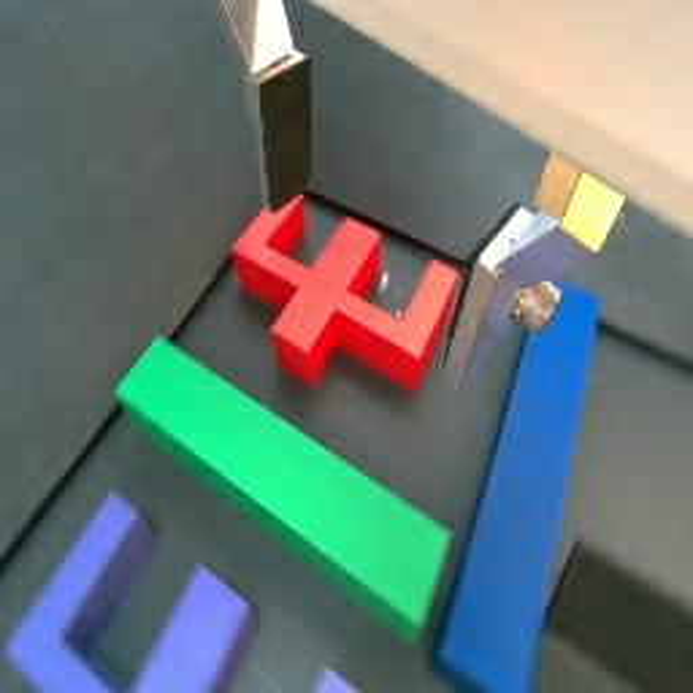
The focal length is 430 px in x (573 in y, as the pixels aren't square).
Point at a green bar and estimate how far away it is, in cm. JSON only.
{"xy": [385, 553], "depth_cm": 20.5}
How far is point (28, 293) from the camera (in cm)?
25.6
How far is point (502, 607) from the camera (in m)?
0.191
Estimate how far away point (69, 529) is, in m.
0.253
